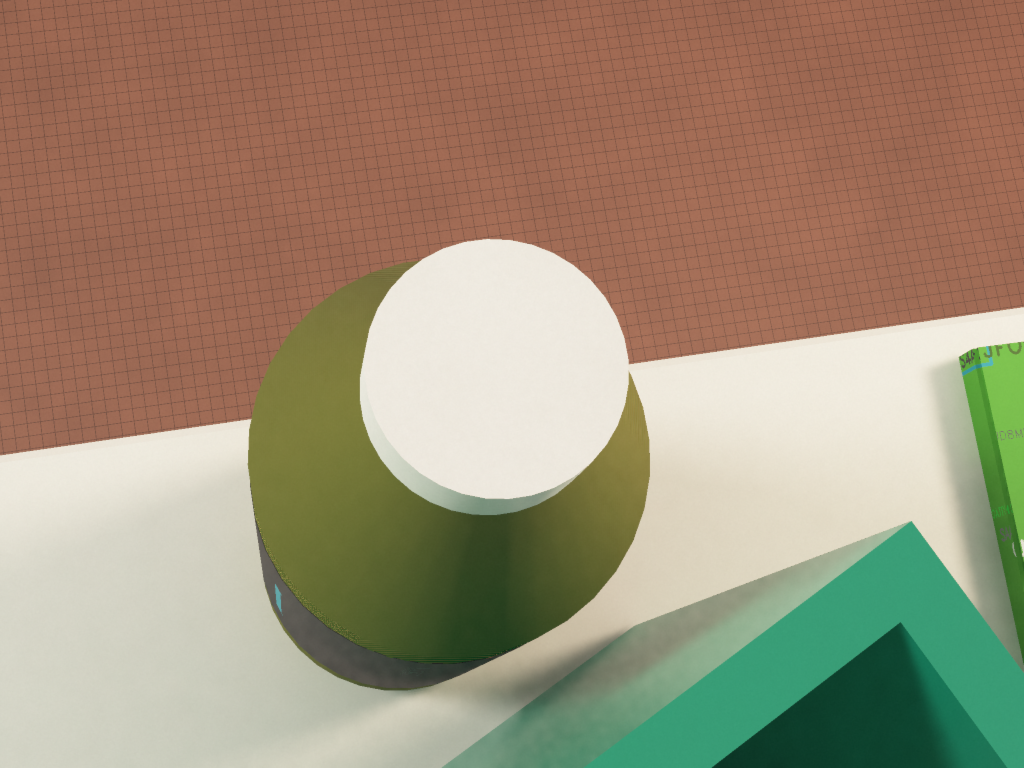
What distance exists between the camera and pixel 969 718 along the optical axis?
0.201 metres

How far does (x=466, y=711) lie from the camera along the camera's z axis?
361 mm

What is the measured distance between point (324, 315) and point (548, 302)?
5.5cm

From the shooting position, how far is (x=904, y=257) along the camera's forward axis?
117.2cm

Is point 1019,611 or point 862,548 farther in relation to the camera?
point 1019,611

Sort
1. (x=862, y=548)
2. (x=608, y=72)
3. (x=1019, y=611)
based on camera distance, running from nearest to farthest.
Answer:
(x=862, y=548)
(x=1019, y=611)
(x=608, y=72)

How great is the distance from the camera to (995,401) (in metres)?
0.382

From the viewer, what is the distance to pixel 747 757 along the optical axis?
31.1cm

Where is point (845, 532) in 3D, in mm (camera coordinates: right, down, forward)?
(75, 33, 381)

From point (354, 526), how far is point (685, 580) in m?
0.167

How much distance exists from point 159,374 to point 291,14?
0.871 feet

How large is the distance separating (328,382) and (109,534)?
156mm

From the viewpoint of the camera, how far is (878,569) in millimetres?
203

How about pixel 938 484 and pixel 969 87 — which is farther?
pixel 969 87

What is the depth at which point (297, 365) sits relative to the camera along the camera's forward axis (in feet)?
0.765

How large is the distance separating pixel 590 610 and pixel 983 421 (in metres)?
0.100

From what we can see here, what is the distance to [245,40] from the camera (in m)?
1.145

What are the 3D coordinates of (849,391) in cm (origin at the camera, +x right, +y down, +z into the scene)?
(7.7, 0.2, 38.8)

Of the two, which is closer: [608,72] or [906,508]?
[906,508]

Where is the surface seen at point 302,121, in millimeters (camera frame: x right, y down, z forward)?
(-141, -177, 1138)

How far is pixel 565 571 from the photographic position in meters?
0.229

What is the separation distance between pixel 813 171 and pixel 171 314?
1.478 ft

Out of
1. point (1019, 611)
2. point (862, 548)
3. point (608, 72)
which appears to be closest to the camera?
point (862, 548)
